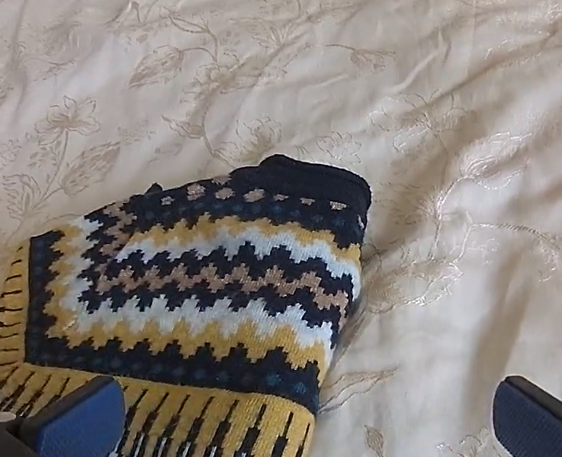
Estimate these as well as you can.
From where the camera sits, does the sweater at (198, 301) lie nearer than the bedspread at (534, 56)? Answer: Yes.
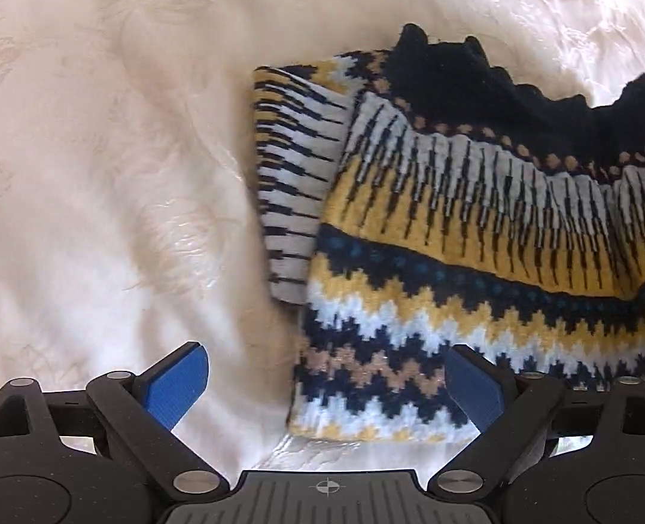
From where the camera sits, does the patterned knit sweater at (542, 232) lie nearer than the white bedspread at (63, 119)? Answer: No.
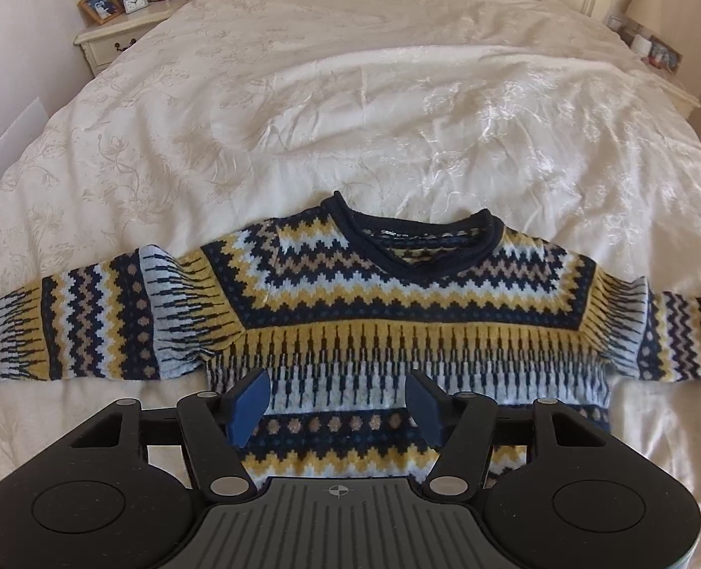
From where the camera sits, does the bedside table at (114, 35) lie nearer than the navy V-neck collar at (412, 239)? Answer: No.
